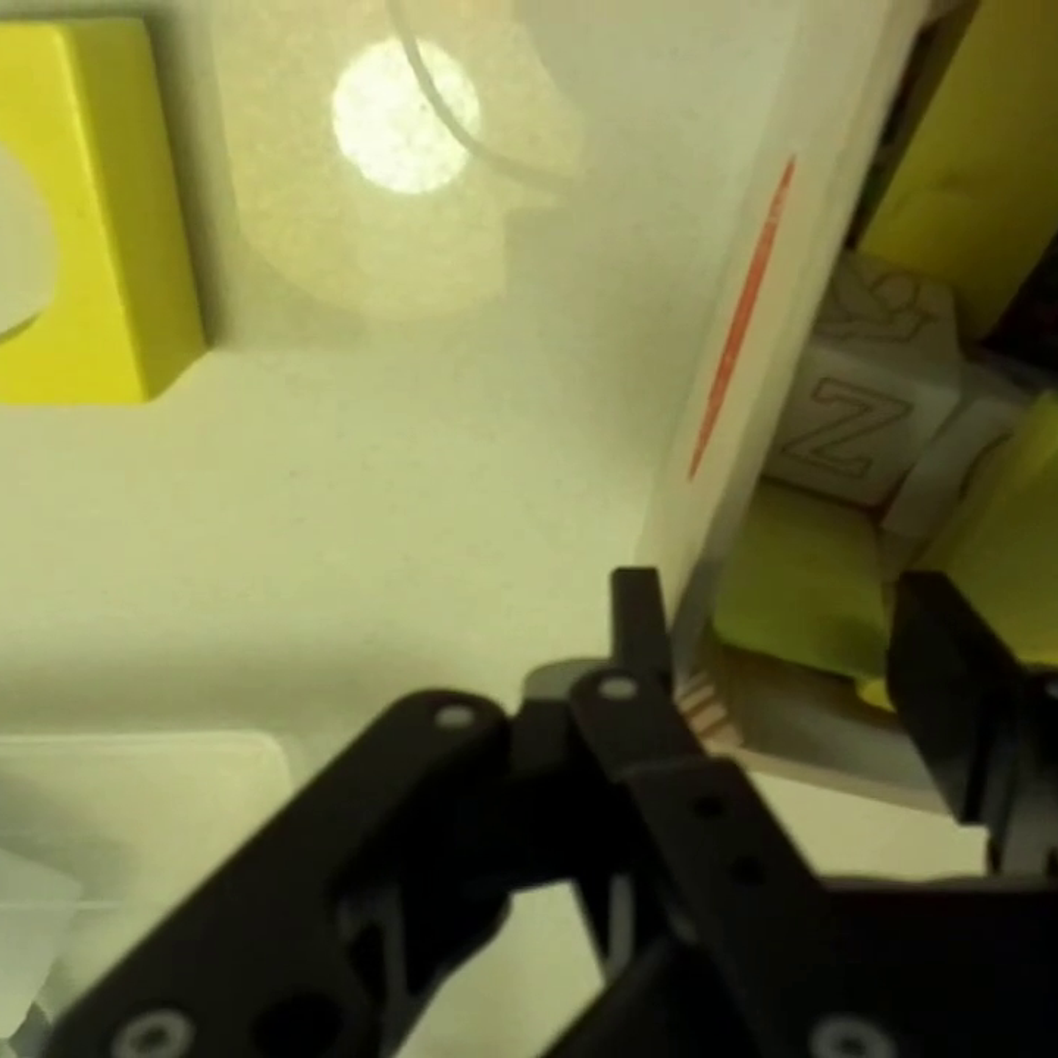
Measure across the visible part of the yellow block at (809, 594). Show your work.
True size ≈ 2.8 cm
Edge pixels: (791, 662), (834, 503)
Size in the image = √((834 − 791)² + (662 − 503)²) = 165 px
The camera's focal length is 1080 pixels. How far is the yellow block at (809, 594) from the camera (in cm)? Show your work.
Distance = focal length × true size ÷ size in the image = 1080 × 2.8 ÷ 165 = 18.3 cm
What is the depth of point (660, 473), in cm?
22.2
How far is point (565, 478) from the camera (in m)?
0.224
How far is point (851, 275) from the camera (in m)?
0.177
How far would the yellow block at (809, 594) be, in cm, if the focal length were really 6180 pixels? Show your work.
Distance = focal length × true size ÷ size in the image = 6180 × 2.8 ÷ 165 = 104.9 cm
